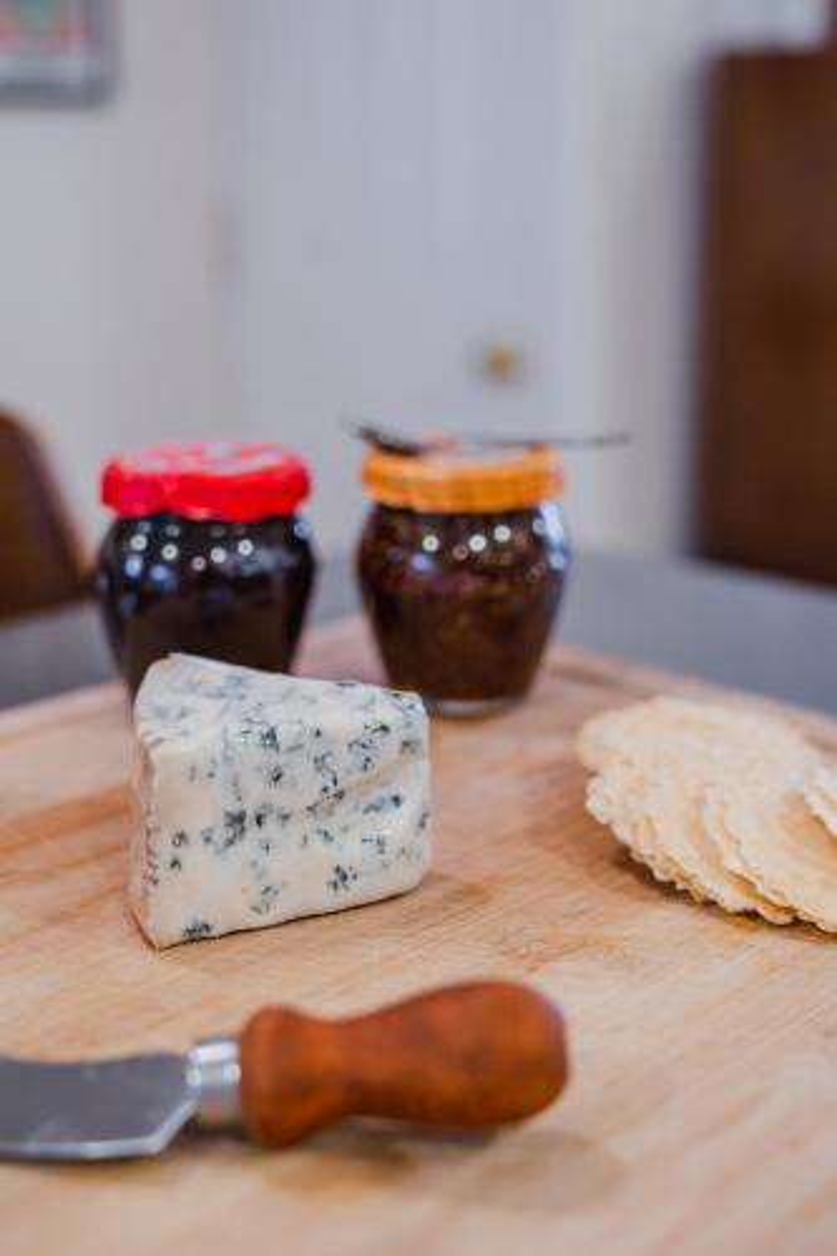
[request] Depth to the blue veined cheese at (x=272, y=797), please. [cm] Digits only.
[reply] 74.4
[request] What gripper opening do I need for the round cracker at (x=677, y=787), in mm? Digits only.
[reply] 63
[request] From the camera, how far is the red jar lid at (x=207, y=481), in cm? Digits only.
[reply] 87.3
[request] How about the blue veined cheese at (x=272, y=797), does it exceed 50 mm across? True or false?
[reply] true
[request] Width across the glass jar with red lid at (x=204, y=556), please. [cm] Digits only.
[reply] 7.1
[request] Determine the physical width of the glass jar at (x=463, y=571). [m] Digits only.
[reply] 0.070
